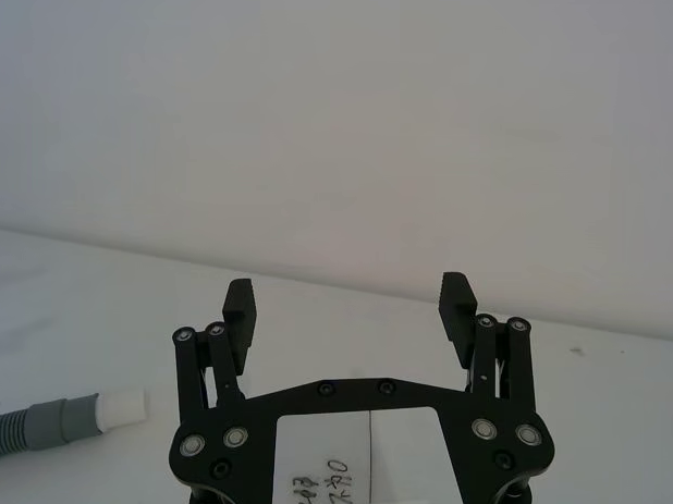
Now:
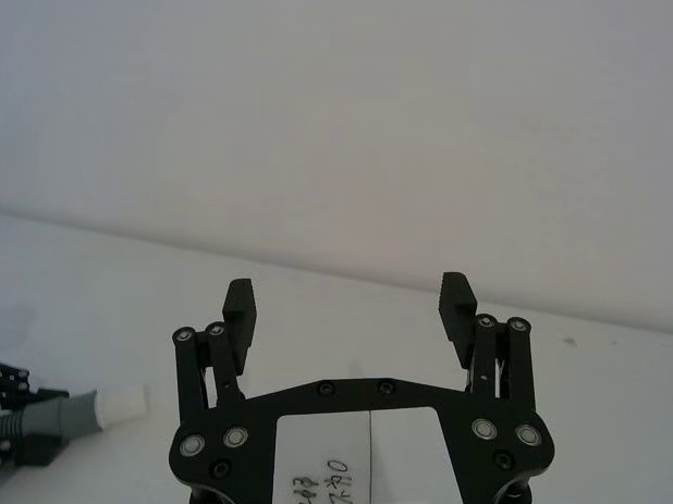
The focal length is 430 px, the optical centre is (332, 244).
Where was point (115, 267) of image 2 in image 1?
[119, 271]
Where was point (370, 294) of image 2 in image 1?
[372, 300]
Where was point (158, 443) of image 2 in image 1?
[157, 447]
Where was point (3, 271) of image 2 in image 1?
[9, 274]
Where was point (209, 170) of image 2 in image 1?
[213, 175]
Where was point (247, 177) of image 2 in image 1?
[251, 183]
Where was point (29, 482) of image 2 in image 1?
[29, 484]
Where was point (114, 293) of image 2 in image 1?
[117, 296]
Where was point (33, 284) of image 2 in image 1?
[37, 287]
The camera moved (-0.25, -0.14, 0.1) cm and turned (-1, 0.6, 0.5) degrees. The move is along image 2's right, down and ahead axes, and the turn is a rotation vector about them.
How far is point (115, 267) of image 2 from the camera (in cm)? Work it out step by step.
In image 1: (119, 271)
Lens distortion: small
Corrected for the turn = (119, 271) rotated by (1, -0.6, -0.5) degrees = (114, 265)
Disparity in y = 265 - 267 = -2 px, too small to triangulate
Estimated depth ≈ 45.9 cm
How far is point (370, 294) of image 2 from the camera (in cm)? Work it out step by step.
In image 1: (372, 300)
Lens distortion: small
Corrected for the turn = (372, 300) rotated by (1, -0.6, -0.5) degrees = (368, 292)
Disparity in x = 368 - 370 = -2 px, too small to triangulate
Estimated depth ≈ 46.0 cm
